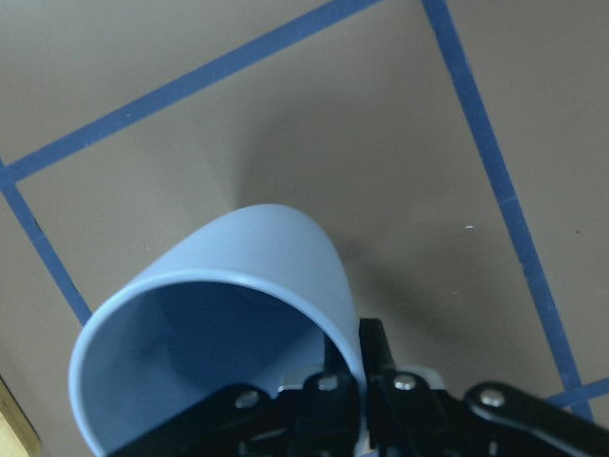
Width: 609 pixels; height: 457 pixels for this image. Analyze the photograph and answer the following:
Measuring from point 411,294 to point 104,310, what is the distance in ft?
0.54

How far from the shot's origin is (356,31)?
0.727ft

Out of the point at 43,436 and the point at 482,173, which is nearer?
the point at 482,173

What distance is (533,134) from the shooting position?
22.5cm

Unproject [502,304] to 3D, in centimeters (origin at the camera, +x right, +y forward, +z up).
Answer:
(10.5, 24.9, -4.1)

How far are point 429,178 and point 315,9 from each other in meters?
0.10

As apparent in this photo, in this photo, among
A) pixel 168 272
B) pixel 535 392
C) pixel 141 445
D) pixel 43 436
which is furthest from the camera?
pixel 43 436

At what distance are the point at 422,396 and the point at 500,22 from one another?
182mm

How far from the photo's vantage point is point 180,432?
0.10 metres

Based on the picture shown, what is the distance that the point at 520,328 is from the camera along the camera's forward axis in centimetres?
25.2

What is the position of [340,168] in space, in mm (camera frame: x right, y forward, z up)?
(18, 239, 30)

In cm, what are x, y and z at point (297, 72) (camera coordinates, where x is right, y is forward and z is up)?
(-0.3, 22.9, 7.5)

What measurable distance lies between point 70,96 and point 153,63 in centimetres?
4.7

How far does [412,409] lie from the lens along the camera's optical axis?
10.0 cm

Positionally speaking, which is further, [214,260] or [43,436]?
[43,436]

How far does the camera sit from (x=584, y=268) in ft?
0.79

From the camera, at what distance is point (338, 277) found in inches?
7.36

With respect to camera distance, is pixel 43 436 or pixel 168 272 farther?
pixel 43 436

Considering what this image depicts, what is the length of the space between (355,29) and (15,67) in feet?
0.56

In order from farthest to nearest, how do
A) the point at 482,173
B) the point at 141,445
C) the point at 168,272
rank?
the point at 482,173 > the point at 168,272 > the point at 141,445

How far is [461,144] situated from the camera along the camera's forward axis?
0.754 feet

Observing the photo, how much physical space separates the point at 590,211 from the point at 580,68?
69 mm

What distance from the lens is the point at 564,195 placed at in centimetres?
23.1
